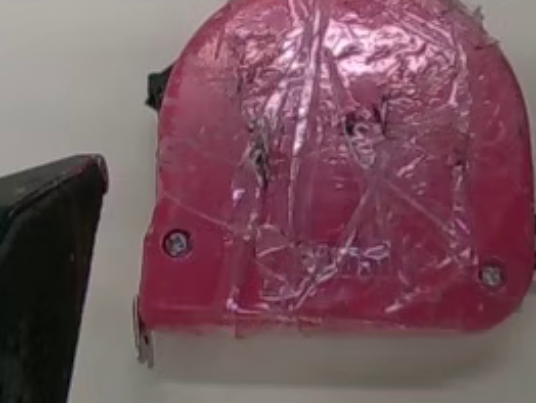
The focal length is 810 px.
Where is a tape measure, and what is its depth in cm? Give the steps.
Location: (342, 152)
Edges: (158, 154), (528, 154)
Size in pixels = 528 - 158 = 370 px
True size: about 5.6 cm
Depth = focal length * true size / size in pixels = 810 * 5.6 / 370 = 12.3 cm
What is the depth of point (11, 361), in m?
0.070
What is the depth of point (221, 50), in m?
0.127
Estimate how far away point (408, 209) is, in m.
0.119
